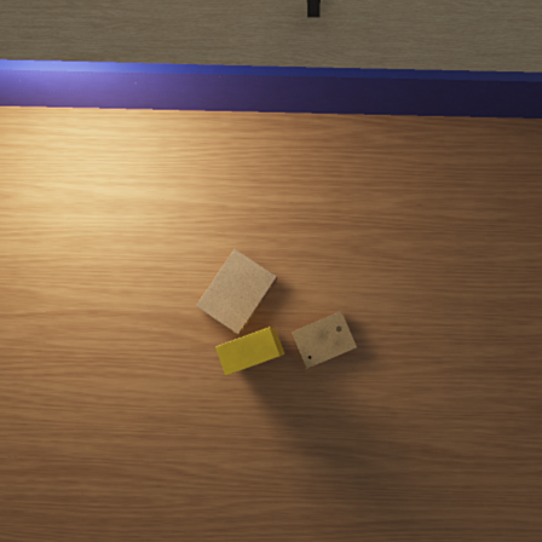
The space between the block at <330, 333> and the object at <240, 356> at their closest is 1.3 in.
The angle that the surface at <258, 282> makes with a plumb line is 90 deg.
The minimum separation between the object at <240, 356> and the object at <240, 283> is 0.6 in.
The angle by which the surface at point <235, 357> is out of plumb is 90 deg.
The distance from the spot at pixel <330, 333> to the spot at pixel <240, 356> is 9.2 in.
